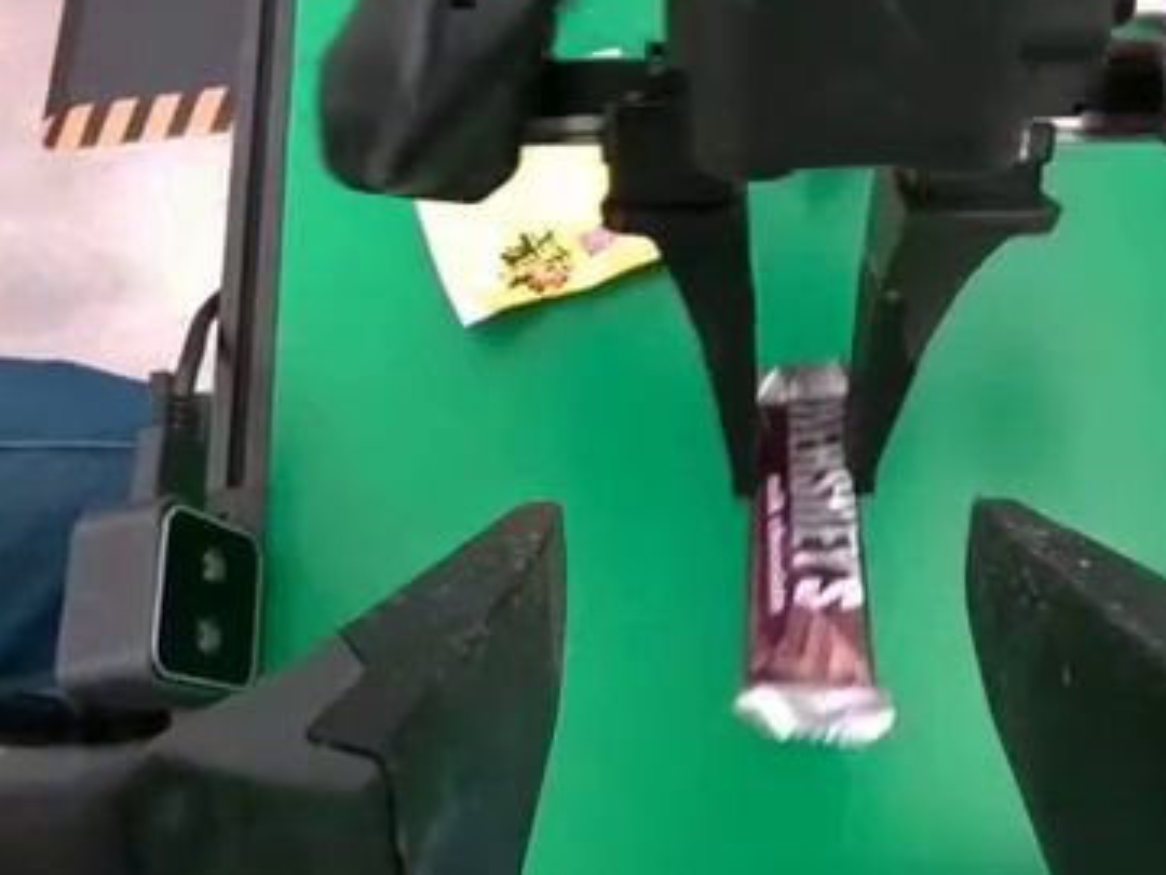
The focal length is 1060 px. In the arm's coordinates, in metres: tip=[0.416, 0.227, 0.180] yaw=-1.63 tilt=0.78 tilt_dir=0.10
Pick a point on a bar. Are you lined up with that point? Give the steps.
Bar: pixel (804, 584)
Spot straight below the gripper: (807, 700)
Error right in the image ≈ 0.001 m
Error up in the image ≈ 0.024 m
Image right, in the arm's axes = (cos(yaw), sin(yaw)) = (cos(-1.63), sin(-1.63)) = (-0.059, -0.998)
Image up, in the arm's axes = (-sin(yaw), cos(yaw)) = (0.998, -0.059)
Move = error right · image right + error up · image up = 0.001 · (-0.059, -0.998) + 0.024 · (0.998, -0.059) = (0.024, -0.002) m
Target = tip + move = (0.416, 0.227) + (0.024, -0.002) = (0.440, 0.225) m
Length of the move = √(0.024² + (-0.002)²) = 0.024 m
Lined up (within 0.02 m)? 0.024 ≥ 0.02, so no
